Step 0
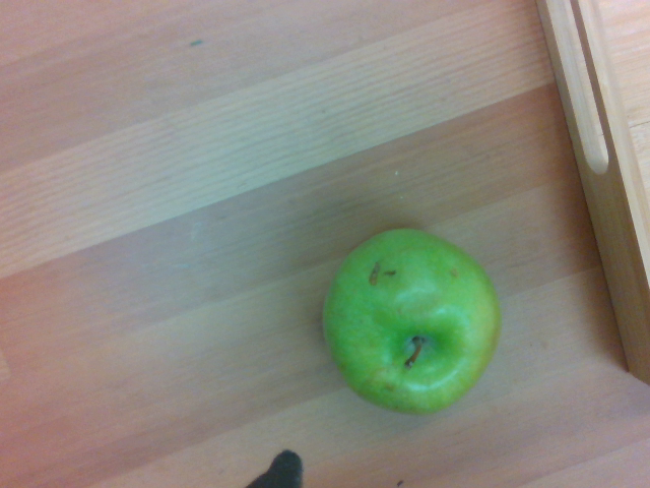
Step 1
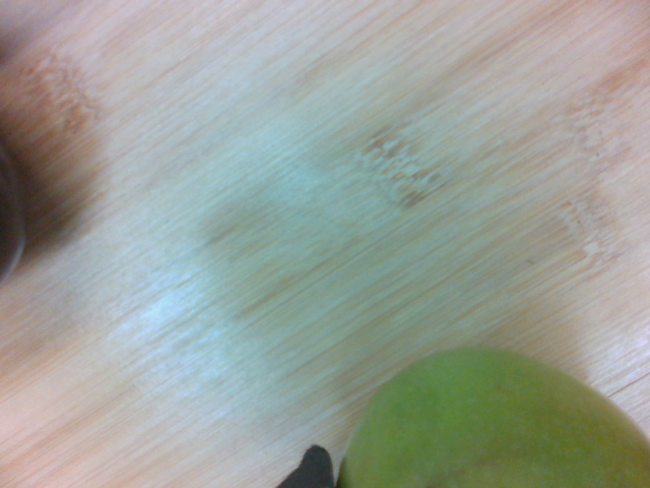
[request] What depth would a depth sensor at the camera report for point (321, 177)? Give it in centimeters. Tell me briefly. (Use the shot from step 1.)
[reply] Point (321, 177) is at a depth of 14.2 cm.
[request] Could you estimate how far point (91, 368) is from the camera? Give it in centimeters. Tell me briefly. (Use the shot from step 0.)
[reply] The distance from the camera to point (91, 368) is 26.9 cm.
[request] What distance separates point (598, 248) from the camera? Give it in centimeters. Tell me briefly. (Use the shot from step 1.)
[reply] The depth of point (598, 248) is 14.4 cm.
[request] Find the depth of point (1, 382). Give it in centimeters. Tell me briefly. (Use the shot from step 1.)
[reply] Point (1, 382) appears at a camera distance of 14.8 cm.
